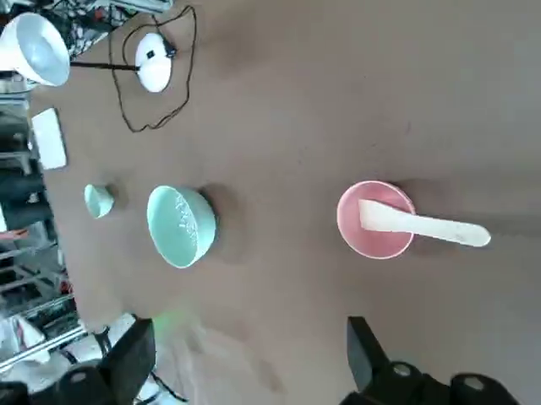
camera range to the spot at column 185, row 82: 77.3 centimetres
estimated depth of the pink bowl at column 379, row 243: 51.4 centimetres
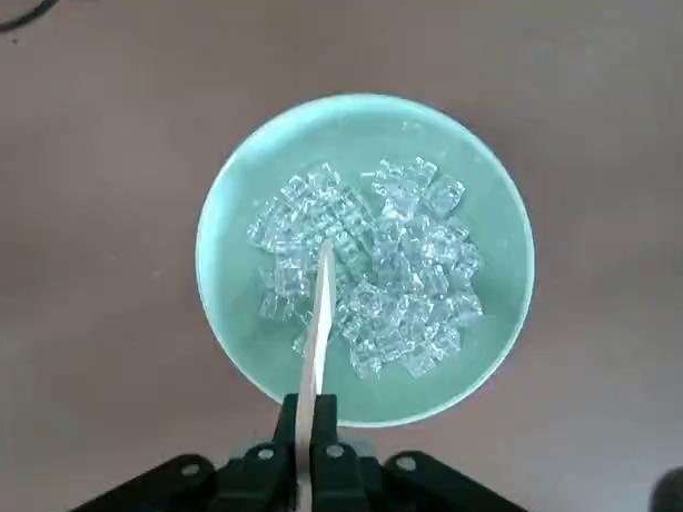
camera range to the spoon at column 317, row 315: 18.2 centimetres
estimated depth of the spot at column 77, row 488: 43.7 centimetres
